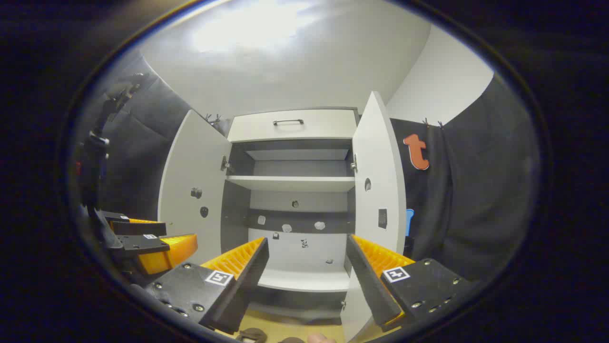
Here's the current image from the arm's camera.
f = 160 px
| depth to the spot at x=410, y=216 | 670 millimeters |
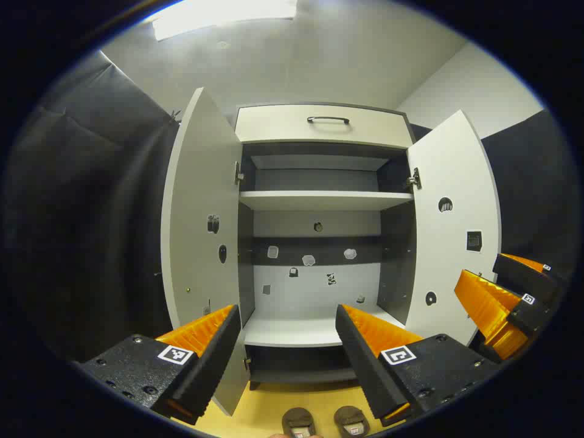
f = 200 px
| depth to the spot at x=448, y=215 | 297 millimeters |
